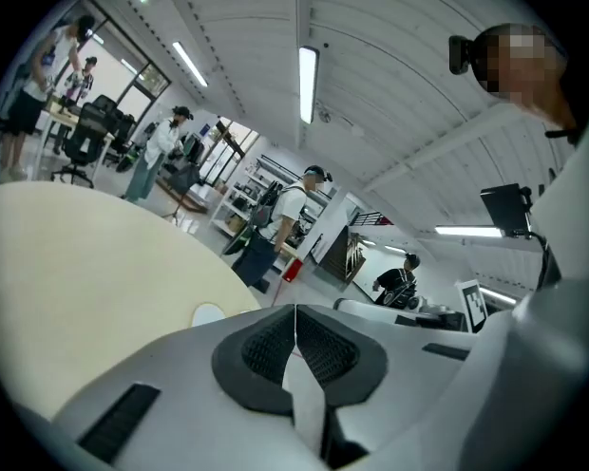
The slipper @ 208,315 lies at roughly 0.3m from the camera.
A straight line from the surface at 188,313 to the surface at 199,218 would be 3.3m long.
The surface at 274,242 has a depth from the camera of 1.3m.
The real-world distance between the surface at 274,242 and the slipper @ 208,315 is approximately 1.0m.
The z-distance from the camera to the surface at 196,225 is 2.5m.
